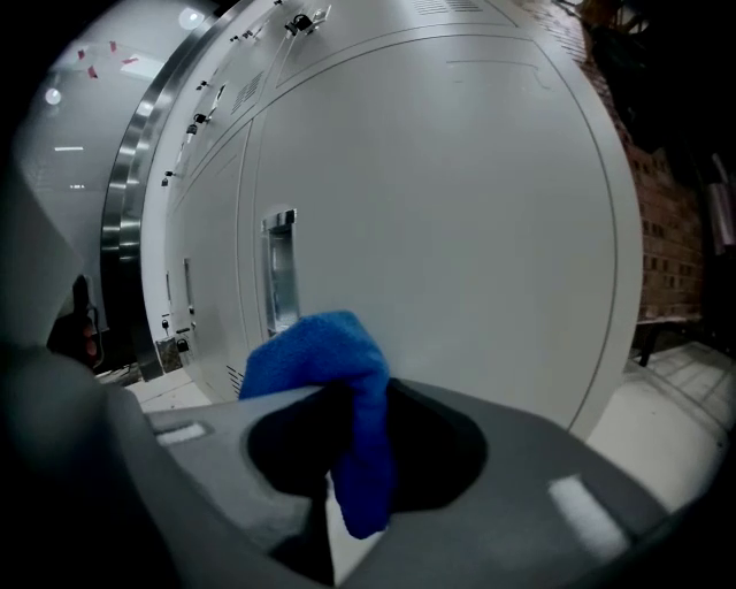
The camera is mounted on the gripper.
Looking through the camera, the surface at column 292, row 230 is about 12.1 cm away.
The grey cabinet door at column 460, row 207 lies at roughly 7.9 cm from the camera.
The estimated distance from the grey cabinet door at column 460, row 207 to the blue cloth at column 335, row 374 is 10.9 cm.
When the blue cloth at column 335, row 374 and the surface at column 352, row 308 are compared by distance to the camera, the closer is the blue cloth at column 335, row 374.
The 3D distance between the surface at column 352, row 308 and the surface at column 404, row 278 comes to 3.9 cm.
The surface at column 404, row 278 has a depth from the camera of 9.7 cm.
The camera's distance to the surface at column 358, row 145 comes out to 9.3 cm.
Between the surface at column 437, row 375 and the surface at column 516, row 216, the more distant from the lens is the surface at column 437, row 375.
